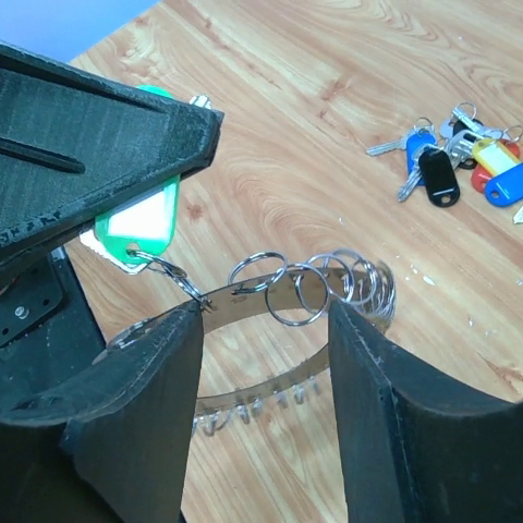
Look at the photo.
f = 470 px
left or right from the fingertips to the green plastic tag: left
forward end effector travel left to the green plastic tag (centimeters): 0.5
